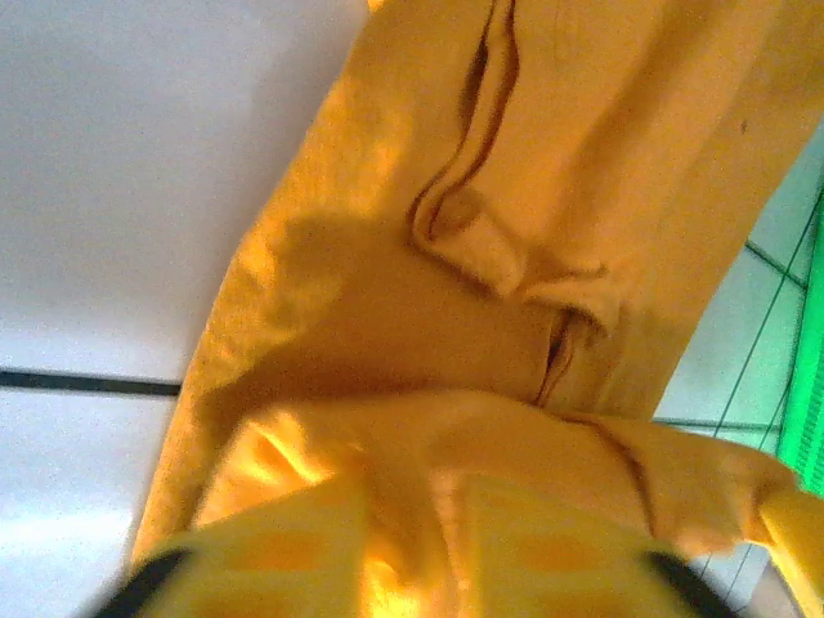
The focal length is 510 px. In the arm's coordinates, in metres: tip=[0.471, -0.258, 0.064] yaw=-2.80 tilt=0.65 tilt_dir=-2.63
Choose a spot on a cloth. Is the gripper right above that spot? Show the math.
Cloth: pixel (513, 209)
Going straight down, the gripper lands at: (349, 436)
Gap right in the picture: about 0.061 m
Gap up in the picture: about 0.043 m
Picture right, in the arm's axes = (cos(yaw), sin(yaw)) = (cos(-2.80), sin(-2.80)) = (-0.942, -0.335)
Picture up, in the arm's axes = (-sin(yaw), cos(yaw)) = (0.335, -0.942)
Move = gap right * picture right + gap up * picture up = 0.061 * (-0.942, -0.335) + 0.043 * (0.335, -0.942) = (-0.043, -0.061) m
Target = tip + move = (0.471, -0.258) + (-0.043, -0.061) = (0.428, -0.319) m
Length of the move = sqrt((-0.043)^2 + (-0.061)^2) = 0.075 m
Lined up (within 0.02 m)? 0.075 >= 0.02, so no
